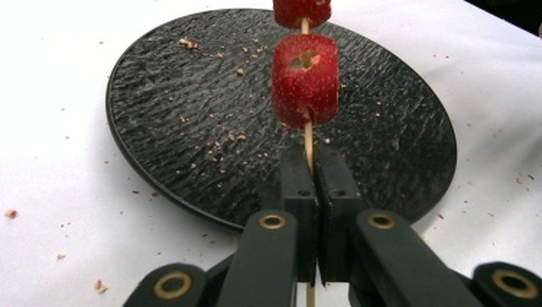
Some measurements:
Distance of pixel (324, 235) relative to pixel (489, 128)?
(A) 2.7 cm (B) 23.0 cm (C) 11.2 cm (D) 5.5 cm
(B)
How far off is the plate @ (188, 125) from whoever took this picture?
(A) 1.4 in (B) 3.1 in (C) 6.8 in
(C)
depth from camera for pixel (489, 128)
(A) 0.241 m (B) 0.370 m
(A)
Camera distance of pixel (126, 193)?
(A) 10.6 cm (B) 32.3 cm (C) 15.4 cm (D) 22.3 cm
(C)
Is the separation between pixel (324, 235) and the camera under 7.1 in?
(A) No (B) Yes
(B)
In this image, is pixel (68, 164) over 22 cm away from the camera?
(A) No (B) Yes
(A)
